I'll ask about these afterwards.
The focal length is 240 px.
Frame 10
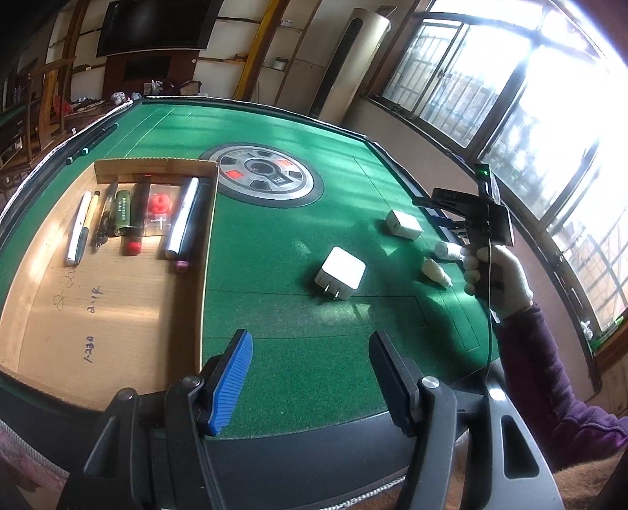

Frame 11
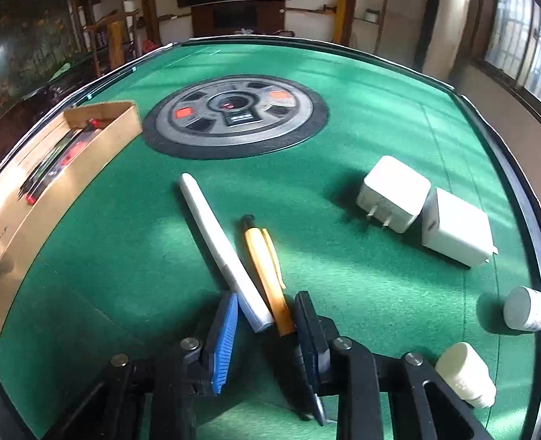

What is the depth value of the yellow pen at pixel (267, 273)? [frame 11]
128 millimeters

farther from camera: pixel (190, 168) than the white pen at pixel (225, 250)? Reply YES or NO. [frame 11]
YES

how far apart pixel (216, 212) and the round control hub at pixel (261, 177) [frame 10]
124 millimeters

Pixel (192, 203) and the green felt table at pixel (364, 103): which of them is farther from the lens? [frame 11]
The green felt table at pixel (364, 103)

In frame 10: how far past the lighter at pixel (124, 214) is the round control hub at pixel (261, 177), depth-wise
165 millimeters

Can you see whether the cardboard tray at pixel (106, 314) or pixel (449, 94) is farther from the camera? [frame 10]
Pixel (449, 94)

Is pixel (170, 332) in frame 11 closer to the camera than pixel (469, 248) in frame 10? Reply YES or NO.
YES

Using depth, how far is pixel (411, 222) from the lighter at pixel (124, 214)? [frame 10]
439 millimeters

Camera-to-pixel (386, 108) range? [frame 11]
287 millimeters

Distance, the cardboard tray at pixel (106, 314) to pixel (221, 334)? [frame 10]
111 millimeters

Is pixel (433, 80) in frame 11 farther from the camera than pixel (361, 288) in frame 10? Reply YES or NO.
YES

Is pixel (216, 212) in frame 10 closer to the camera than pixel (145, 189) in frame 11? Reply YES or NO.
NO

